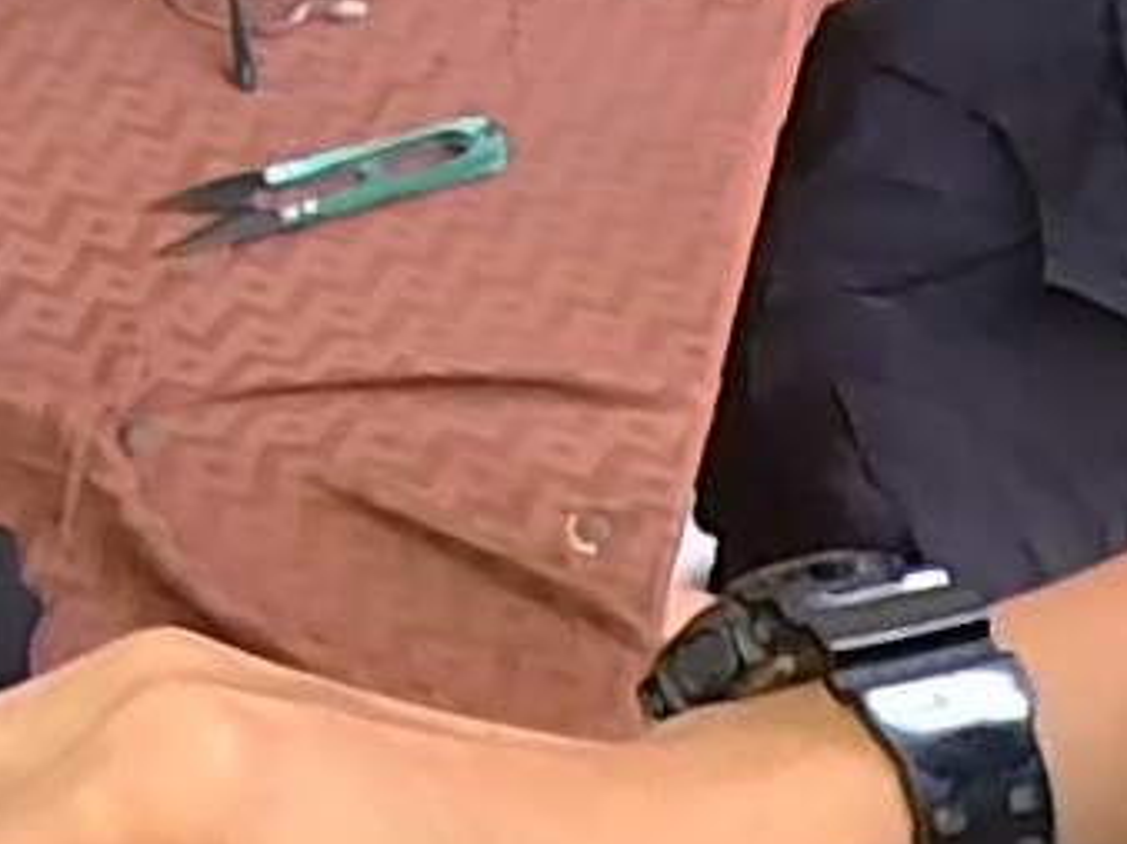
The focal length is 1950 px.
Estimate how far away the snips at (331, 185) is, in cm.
55.7
